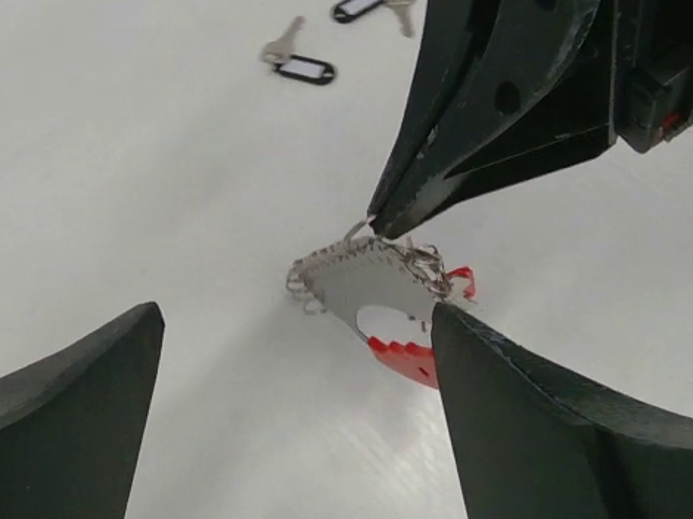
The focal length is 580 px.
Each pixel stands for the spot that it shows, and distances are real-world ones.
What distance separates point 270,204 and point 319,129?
2.73 inches

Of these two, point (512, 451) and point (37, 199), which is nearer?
point (512, 451)

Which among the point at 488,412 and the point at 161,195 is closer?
the point at 488,412

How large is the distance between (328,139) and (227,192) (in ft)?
0.267

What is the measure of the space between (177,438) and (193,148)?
7.87 inches

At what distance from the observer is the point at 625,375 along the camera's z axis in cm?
35.4

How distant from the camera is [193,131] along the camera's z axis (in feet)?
1.354

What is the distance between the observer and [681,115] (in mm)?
169

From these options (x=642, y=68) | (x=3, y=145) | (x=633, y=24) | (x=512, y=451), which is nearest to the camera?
(x=512, y=451)

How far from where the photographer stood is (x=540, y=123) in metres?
0.176

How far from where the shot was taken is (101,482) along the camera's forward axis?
103 millimetres

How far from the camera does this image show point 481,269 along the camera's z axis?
377 mm

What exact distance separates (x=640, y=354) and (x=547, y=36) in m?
0.293

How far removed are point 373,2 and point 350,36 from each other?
0.038 meters

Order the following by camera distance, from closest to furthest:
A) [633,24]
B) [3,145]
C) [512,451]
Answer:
[512,451]
[633,24]
[3,145]

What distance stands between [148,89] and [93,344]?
0.365m

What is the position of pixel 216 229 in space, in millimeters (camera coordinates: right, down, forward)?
(-88, -20, 383)

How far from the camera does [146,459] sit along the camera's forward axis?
1.070 feet

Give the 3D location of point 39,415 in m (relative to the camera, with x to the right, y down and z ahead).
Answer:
(-0.044, 0.022, 0.079)

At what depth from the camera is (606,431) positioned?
0.237 ft

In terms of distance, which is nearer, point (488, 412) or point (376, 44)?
point (488, 412)

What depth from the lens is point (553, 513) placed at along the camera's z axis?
83 mm

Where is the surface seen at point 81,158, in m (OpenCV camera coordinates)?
(-0.191, -0.073, 0.402)
